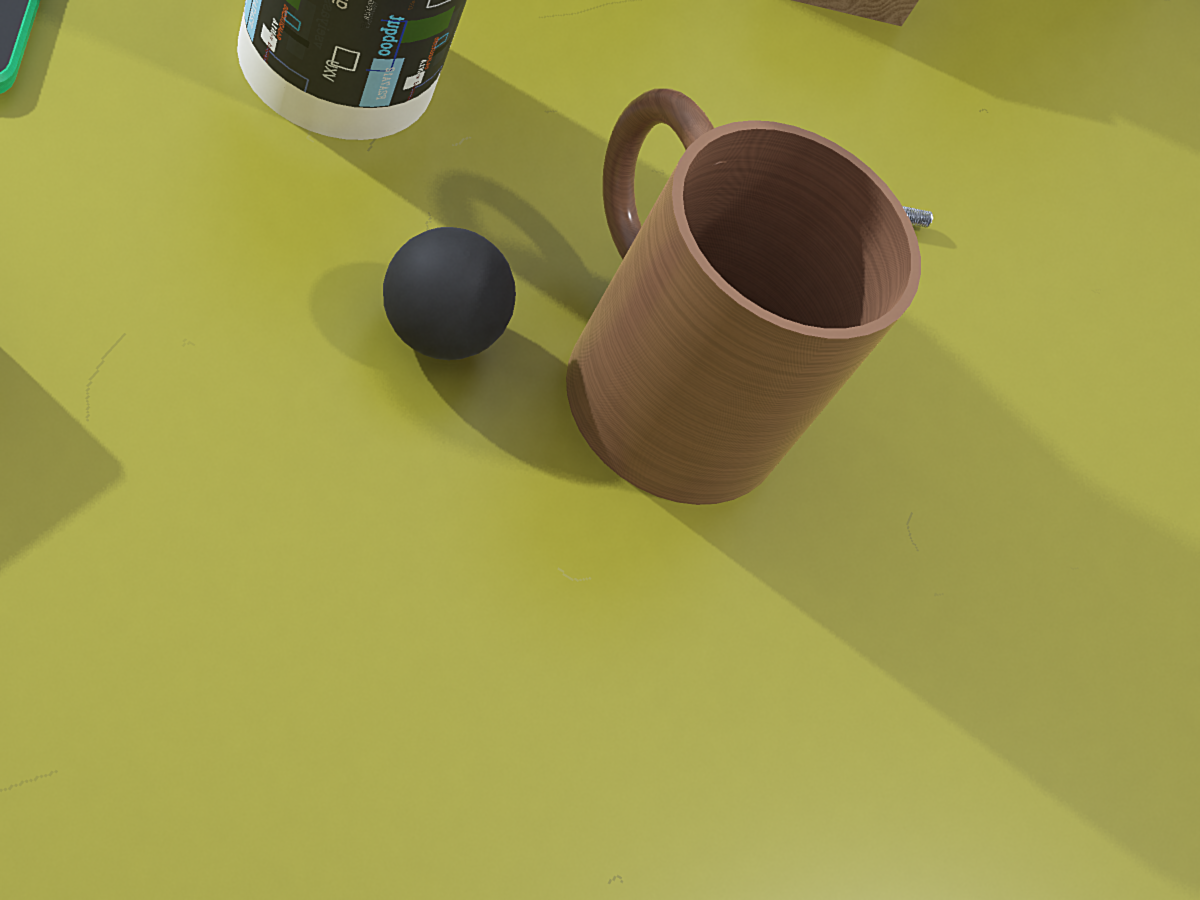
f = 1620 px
breadth of the ball	3.7 cm
dist the mug at pixel (701,348) to the ball at pixel (449,293)	7.4 cm
